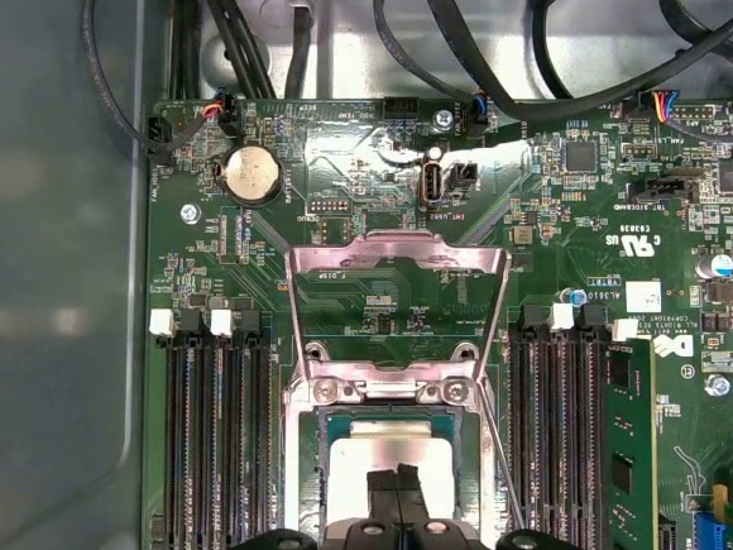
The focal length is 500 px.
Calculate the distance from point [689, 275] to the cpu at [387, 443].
Point [689, 275] and the cpu at [387, 443] are 5.0 inches apart.
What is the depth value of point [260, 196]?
The camera sees point [260, 196] at a depth of 7.2 inches.
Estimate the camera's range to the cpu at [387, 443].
The camera is separated from the cpu at [387, 443] by 6.8 inches.
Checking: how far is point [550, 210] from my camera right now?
Point [550, 210] appears at a camera distance of 7.4 inches.
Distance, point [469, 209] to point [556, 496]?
The estimated distance from point [556, 496] to point [469, 209] is 4.3 inches.
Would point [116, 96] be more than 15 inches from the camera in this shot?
no
